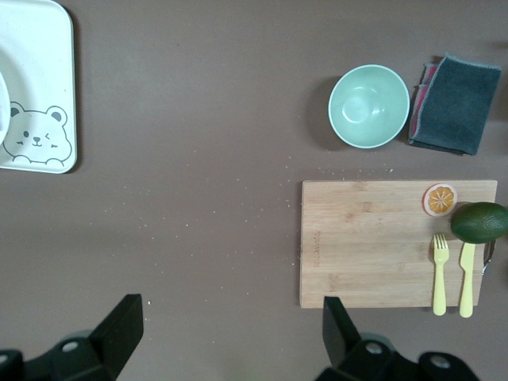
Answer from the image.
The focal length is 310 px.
**Sideways, where's the cutting board at <367, 230> compared to the fingertips?
A) 20.7 centimetres to the left
B) 20.7 centimetres to the right**
B

**How far past the fingertips, in the pointing direction, is the cutting board at <367, 230>?
A) 25.1 centimetres
B) 36.0 centimetres**
B

